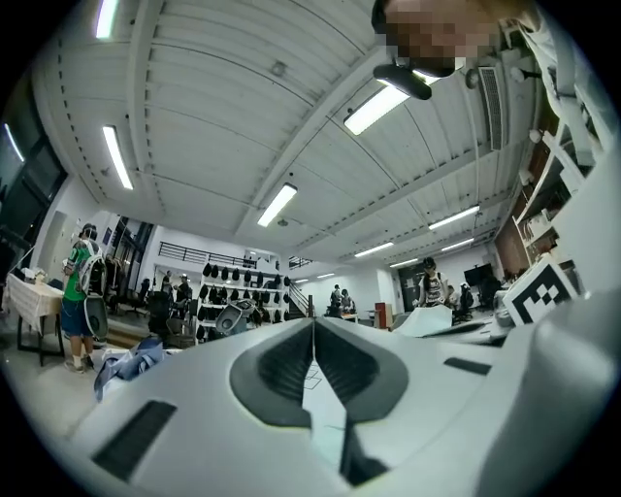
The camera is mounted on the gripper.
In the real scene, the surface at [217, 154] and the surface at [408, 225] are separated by 4.23 m, point to point.
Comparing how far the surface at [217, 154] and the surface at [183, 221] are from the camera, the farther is the surface at [183, 221].
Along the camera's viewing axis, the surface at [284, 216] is 3.05 m out.
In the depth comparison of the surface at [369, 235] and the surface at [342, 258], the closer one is the surface at [369, 235].
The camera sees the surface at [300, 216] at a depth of 3.09 m.
